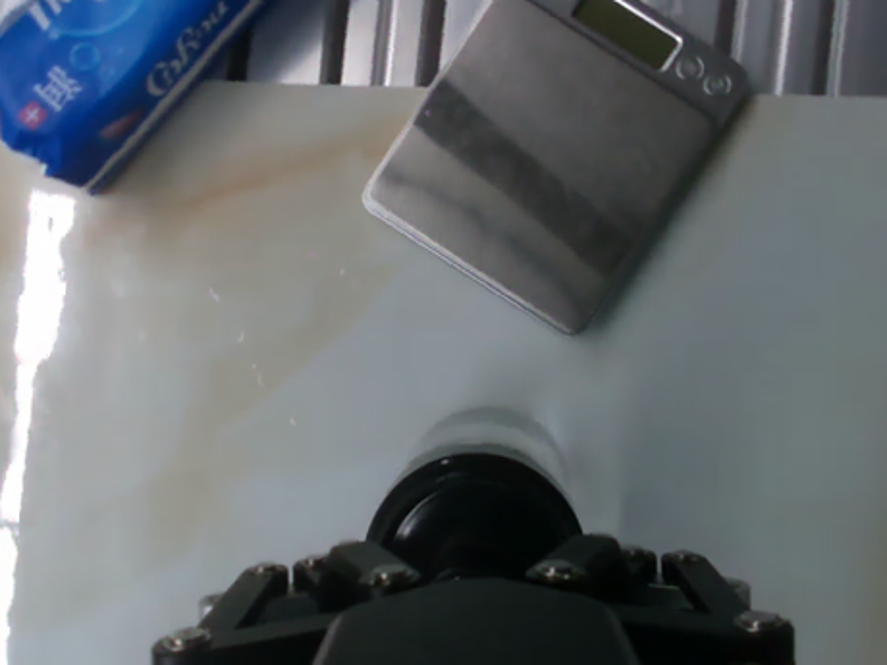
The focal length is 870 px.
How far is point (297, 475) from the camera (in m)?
0.358
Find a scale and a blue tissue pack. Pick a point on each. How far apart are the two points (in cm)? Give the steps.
Scale: pixel (562, 155), depth ≈ 34.0 cm
Blue tissue pack: pixel (78, 58), depth ≈ 31.8 cm
Offset across the image ≈ 18.1 cm
Depth offset = 34.0 − 31.8 = 2.2 cm
Distance = √(offset across the image² + depth offset²) = √(18.1² + 2.2²) = 18.2 cm
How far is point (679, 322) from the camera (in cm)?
35.0
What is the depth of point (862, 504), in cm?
34.7
